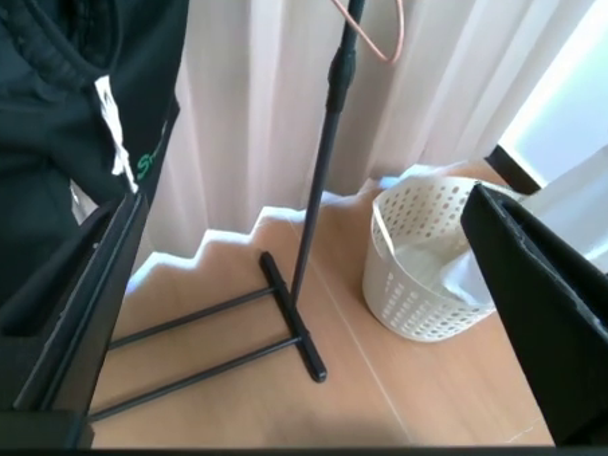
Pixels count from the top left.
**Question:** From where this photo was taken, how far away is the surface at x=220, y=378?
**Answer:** Maybe 110.3 cm.

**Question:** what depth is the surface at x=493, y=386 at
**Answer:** The depth is 117.2 cm.

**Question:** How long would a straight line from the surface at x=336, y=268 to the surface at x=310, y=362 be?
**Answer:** roughly 31.8 cm

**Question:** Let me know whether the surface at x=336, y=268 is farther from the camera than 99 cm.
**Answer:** Yes

